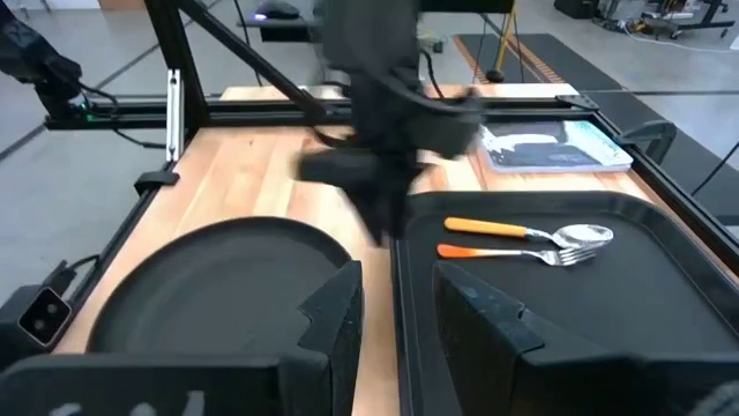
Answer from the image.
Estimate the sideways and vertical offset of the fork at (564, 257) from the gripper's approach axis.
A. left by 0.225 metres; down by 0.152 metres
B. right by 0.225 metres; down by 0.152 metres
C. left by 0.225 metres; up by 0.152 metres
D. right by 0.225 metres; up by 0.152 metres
B.
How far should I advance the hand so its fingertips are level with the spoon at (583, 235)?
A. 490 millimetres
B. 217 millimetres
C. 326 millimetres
C.
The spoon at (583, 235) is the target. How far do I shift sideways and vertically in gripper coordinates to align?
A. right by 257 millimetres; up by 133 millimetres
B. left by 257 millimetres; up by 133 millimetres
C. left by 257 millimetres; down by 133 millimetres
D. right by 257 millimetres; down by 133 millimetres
D.
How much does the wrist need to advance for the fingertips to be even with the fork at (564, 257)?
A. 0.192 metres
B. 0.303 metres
B.
